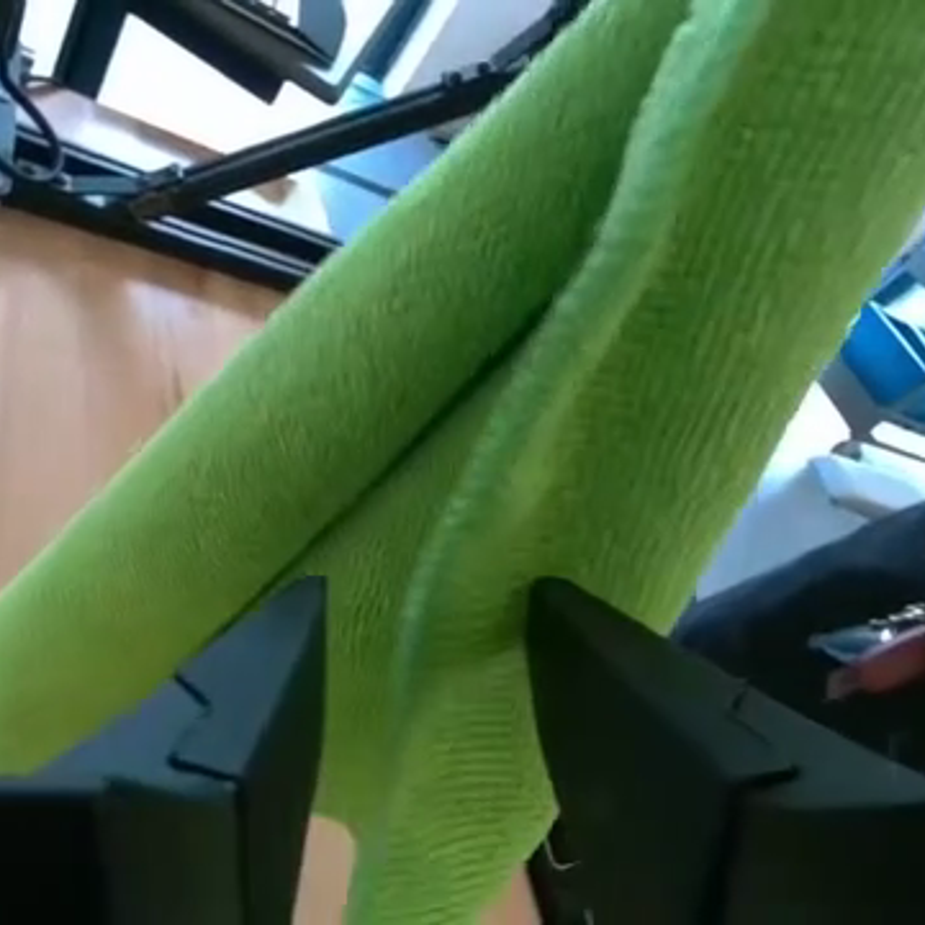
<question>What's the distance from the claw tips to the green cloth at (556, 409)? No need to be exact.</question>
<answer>3 cm.</answer>
